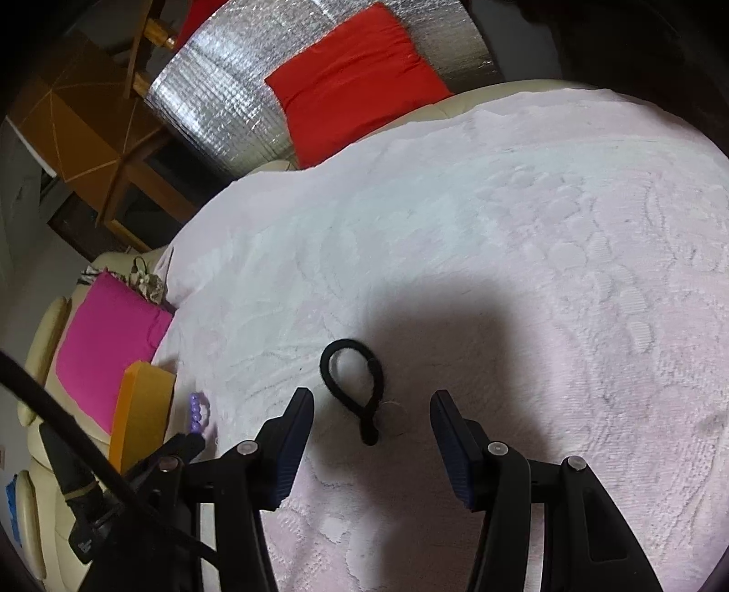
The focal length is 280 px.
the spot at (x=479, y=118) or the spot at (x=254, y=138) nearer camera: the spot at (x=479, y=118)
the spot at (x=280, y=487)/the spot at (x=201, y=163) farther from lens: the spot at (x=201, y=163)
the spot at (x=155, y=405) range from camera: 294 mm
